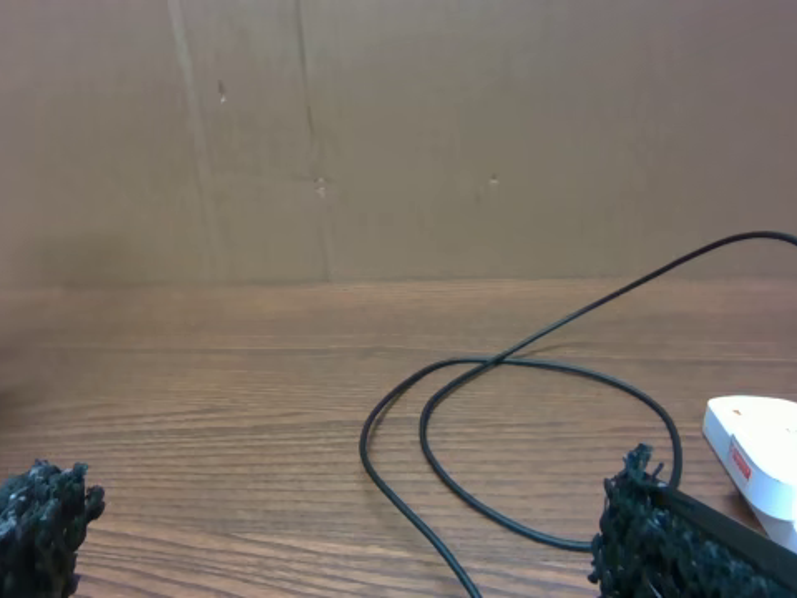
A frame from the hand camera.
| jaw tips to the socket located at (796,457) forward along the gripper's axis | 5.5 inches |
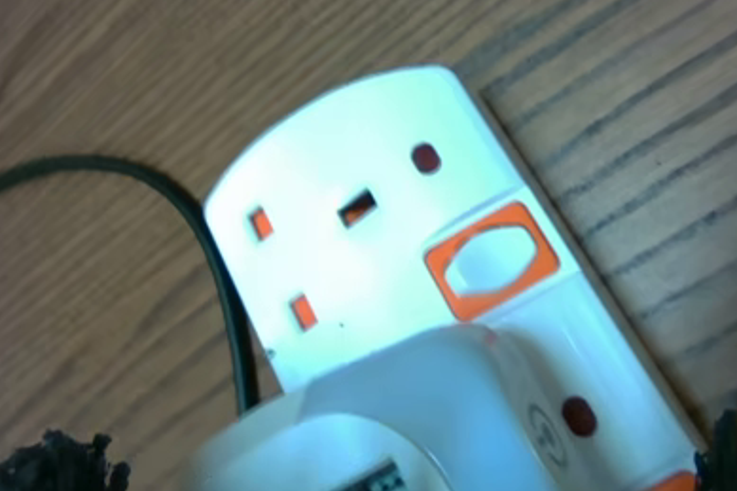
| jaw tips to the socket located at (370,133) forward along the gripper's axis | 2.1 inches |
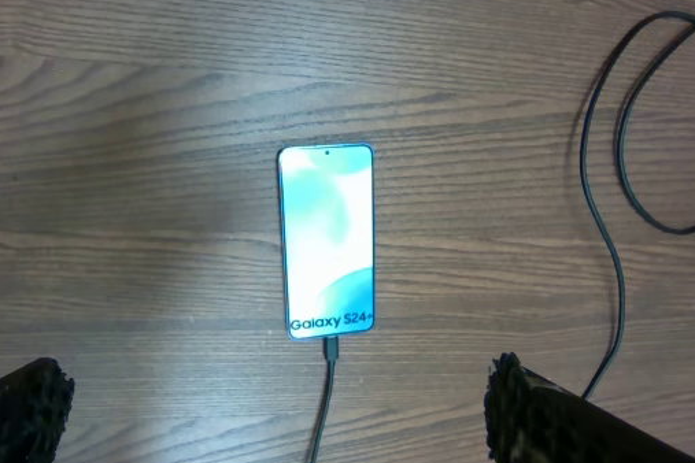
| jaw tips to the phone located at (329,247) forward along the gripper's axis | 9.6 inches |
